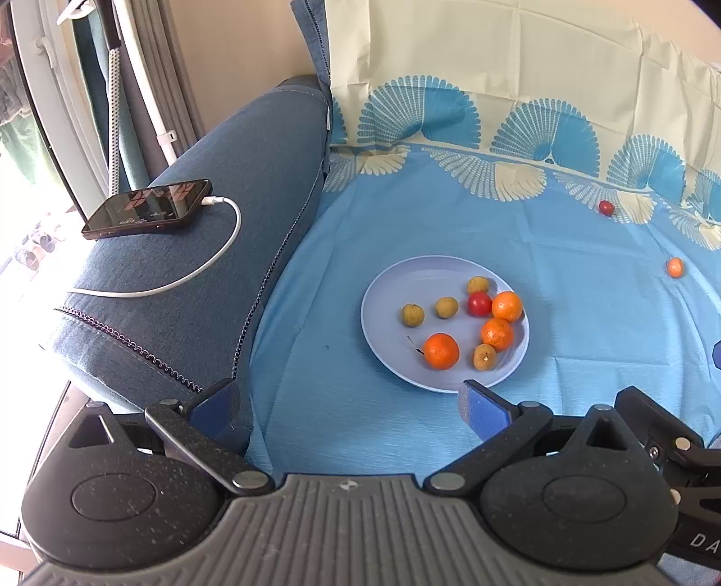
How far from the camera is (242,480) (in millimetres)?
60

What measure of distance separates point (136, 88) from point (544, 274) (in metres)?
0.918

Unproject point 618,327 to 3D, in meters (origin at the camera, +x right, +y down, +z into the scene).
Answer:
(0.377, 0.037, 0.361)

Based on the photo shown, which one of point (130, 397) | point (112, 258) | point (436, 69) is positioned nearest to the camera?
point (130, 397)

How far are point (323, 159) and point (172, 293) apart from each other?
476mm

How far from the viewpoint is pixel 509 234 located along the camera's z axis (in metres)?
0.496

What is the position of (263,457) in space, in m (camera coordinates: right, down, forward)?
(-0.086, 0.151, 0.294)

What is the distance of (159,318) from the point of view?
0.816 feet

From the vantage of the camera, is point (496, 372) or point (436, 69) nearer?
point (496, 372)

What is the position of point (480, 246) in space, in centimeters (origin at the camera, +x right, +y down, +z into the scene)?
(19.6, -8.4, 48.0)

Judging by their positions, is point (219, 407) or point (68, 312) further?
point (68, 312)

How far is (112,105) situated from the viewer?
0.480 m

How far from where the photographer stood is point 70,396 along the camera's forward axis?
1.704 ft

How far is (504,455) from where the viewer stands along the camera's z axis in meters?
0.068

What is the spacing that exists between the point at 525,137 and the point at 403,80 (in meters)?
0.286

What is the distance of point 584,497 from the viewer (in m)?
0.046

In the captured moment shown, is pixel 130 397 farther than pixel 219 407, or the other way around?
pixel 130 397

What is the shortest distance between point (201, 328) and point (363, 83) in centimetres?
56.5

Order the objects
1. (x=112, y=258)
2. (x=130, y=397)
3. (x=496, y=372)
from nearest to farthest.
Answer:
(x=130, y=397), (x=112, y=258), (x=496, y=372)

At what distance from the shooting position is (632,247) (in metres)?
0.455

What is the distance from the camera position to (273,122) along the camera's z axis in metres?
0.501

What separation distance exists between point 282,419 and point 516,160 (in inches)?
26.66

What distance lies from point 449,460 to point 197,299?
0.923 feet
